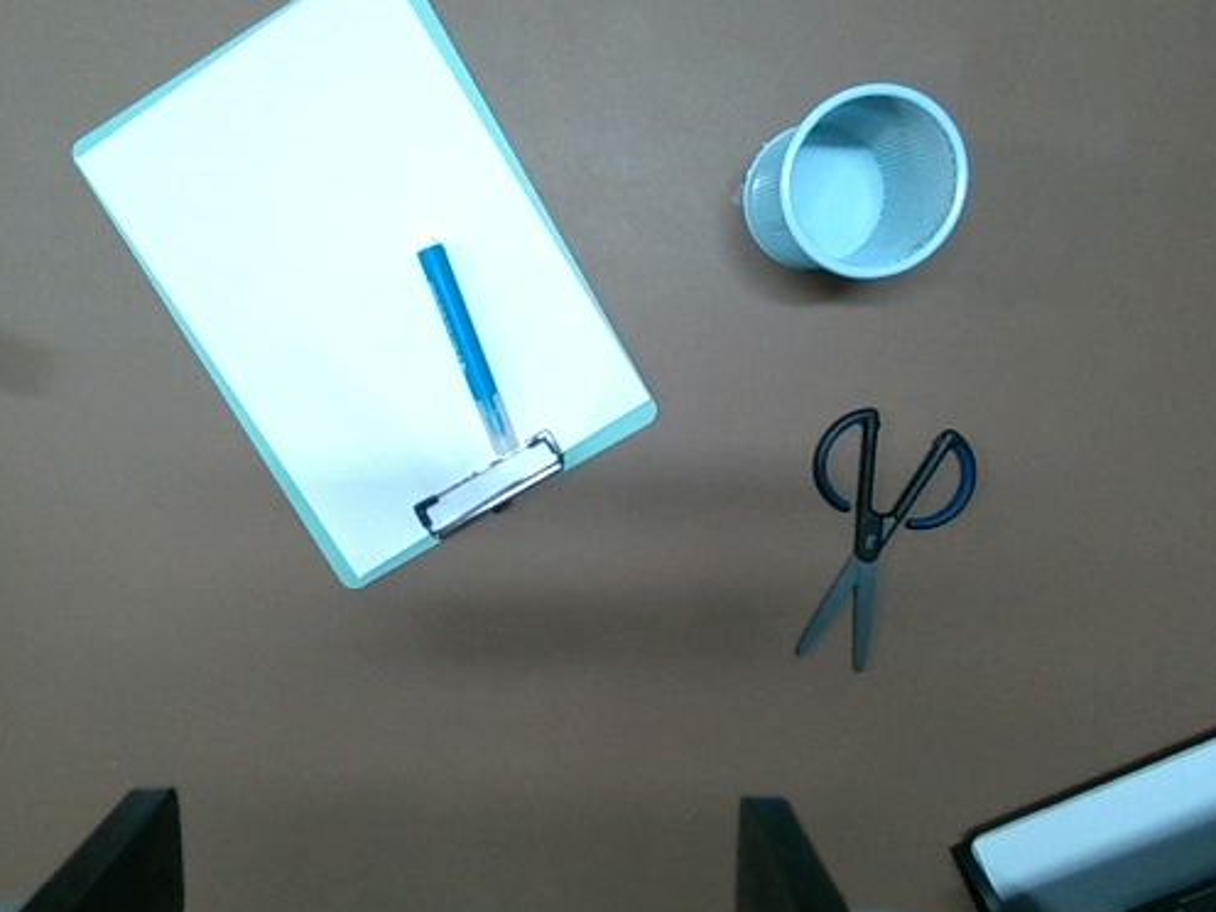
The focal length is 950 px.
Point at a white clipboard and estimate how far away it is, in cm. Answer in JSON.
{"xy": [302, 199], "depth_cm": 55.0}
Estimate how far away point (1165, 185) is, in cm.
54.0
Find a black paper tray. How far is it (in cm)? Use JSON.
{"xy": [1138, 861], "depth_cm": 58.9}
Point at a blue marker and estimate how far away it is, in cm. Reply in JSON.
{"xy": [462, 344], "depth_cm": 54.8}
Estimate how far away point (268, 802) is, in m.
0.619
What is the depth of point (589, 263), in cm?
55.5
